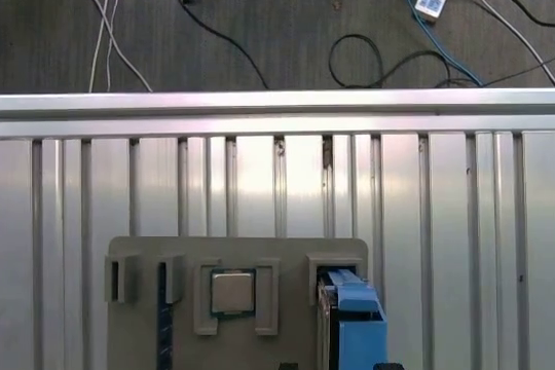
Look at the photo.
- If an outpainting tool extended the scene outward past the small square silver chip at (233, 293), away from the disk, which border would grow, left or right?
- Left.
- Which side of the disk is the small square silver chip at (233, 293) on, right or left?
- Left.
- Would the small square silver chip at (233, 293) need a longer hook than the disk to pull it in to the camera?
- Yes.
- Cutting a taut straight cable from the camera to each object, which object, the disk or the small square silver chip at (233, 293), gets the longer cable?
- The small square silver chip.
